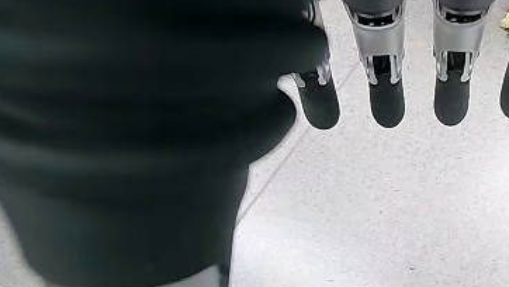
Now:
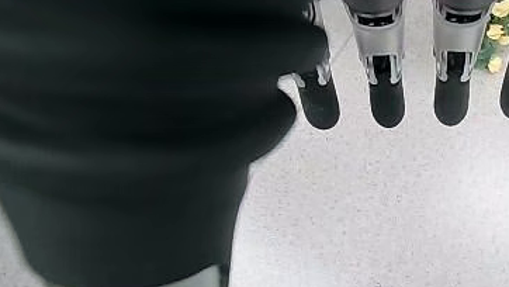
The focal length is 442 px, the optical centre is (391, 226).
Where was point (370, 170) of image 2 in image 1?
[410, 151]
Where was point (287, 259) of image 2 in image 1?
[323, 236]
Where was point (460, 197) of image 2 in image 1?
[500, 182]
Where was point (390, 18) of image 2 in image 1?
on the gripper
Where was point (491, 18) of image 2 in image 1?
out of view
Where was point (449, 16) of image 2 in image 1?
on the gripper
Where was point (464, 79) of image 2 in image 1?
on the gripper
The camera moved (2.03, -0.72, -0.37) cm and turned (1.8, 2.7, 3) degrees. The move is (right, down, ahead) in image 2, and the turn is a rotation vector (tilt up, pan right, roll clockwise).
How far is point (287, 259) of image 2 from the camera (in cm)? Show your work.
Same point in image 1: (323, 236)
Lens distortion: small
Without the rotation = (323, 236) rotated by (-1.8, -2.7, -3) degrees = (302, 254)
Parallax in x = 302 − 287 = 15 px
Pixels from centre = 302 − 391 = -89 px
Depth = (focal length × move right − pixels from centre × move ahead) ÷ parallax = (442 × 2.03 − (-89) × (-0.37)) ÷ 15 = (897.26 − 32.93) ÷ 15 = 864.33 ÷ 15 = 57.6 cm
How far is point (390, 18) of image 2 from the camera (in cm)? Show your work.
Same point in image 1: it moves with the camera, so can't triangulate
Estimated depth ≈ 14.0 cm
